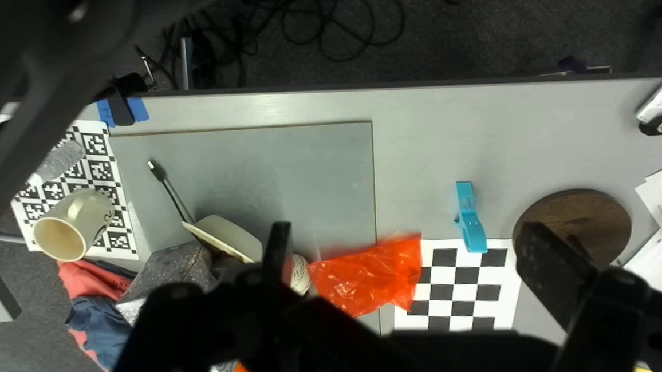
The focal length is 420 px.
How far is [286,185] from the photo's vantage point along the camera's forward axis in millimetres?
686

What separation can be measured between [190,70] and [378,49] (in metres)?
0.586

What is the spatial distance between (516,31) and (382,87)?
2.869 feet

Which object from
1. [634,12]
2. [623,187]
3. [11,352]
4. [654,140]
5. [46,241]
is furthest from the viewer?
[11,352]

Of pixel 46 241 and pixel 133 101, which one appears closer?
pixel 133 101

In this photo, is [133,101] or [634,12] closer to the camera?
[133,101]

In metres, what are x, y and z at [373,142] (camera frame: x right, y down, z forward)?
(0.064, -0.065, 0.635)

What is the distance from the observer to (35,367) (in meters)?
2.111

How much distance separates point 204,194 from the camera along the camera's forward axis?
711 mm

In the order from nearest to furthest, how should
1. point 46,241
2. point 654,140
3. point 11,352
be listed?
point 654,140 → point 46,241 → point 11,352

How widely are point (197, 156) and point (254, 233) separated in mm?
168

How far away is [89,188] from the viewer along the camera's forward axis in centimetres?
72.6

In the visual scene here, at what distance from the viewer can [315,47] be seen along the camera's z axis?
1324 mm

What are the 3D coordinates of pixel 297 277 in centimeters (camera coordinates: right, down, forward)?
(-5.7, 15.4, 70.5)

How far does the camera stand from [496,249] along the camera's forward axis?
70.5 cm

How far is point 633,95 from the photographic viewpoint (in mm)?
566

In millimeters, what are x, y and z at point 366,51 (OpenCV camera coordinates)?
(112, -424, 1318)

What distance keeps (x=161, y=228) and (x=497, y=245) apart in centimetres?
58.5

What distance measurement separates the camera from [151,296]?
0.350ft

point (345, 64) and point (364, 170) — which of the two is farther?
point (345, 64)

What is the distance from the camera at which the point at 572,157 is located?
61.3cm

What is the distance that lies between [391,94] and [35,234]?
23.77 inches

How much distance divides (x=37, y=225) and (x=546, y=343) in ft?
2.535
